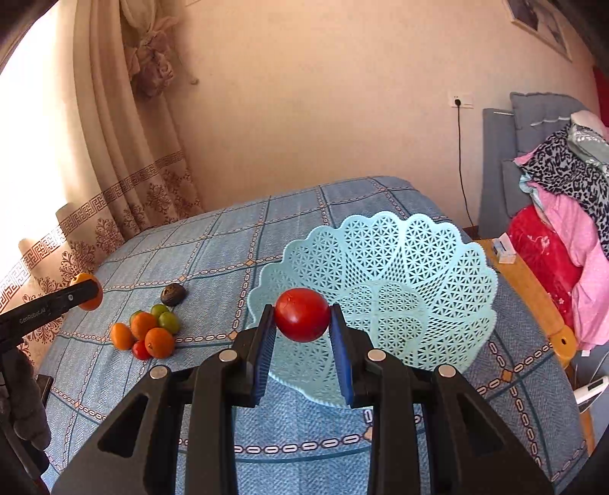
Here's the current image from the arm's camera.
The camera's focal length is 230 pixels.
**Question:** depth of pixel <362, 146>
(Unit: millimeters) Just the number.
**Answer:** 1068

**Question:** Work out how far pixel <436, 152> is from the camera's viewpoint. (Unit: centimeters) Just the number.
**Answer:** 105.5

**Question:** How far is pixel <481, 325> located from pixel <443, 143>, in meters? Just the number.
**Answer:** 1.286

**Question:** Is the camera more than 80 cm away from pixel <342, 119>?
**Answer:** yes

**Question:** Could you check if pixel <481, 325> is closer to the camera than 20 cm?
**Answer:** yes

